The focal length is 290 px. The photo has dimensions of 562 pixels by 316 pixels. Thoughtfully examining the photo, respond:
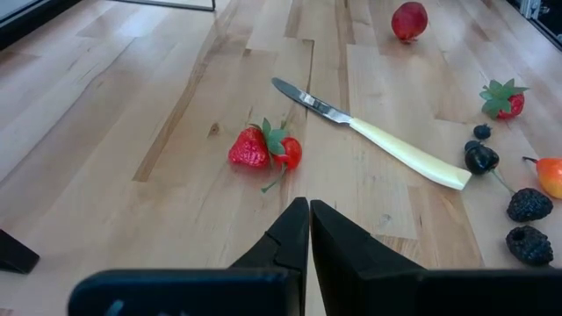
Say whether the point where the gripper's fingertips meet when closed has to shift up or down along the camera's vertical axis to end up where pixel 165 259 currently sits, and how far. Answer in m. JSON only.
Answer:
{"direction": "down", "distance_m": 0.044}

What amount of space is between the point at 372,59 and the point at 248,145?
234mm

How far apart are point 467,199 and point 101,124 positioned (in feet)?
1.061

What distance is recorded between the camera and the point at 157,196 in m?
0.212

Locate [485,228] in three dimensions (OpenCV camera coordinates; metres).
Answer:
(0.151, 0.051, 0.210)

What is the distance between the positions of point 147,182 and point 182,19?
29.2cm

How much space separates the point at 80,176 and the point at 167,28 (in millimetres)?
256

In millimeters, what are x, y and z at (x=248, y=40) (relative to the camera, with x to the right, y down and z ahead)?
(-47, -160, 378)

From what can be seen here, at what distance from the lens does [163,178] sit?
22.3 cm

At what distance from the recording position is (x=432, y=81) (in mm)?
340

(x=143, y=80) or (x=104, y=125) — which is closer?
(x=104, y=125)

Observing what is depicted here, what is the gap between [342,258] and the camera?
0.217ft

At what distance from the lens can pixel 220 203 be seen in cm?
21.1

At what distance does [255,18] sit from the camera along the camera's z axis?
422 mm

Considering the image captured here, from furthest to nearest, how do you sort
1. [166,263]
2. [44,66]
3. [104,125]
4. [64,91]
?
1. [44,66]
2. [64,91]
3. [104,125]
4. [166,263]

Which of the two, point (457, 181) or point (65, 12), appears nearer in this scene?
point (457, 181)

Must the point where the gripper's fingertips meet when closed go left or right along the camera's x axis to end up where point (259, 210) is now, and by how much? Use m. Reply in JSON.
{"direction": "left", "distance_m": 0.028}

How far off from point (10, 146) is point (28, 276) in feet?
0.420

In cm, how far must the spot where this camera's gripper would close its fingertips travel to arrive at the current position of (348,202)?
11.7

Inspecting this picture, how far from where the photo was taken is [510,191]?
9.28 inches

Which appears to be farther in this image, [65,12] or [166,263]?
[65,12]

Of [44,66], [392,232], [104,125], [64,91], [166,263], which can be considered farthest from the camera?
[44,66]

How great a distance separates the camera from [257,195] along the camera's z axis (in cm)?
21.8

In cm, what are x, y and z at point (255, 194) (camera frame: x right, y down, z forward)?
(-2.2, 2.6, 21.9)

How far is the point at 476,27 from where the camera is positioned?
0.455m

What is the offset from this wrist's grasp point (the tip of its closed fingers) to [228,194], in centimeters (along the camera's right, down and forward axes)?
(-5.2, 0.7, 10.8)

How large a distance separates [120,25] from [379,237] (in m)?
0.420
